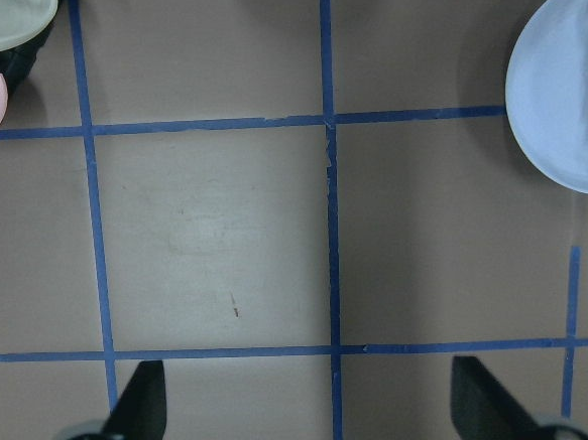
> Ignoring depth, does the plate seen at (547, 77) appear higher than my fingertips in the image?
Yes
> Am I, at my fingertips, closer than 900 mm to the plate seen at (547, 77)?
Yes
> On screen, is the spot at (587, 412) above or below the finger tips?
Below
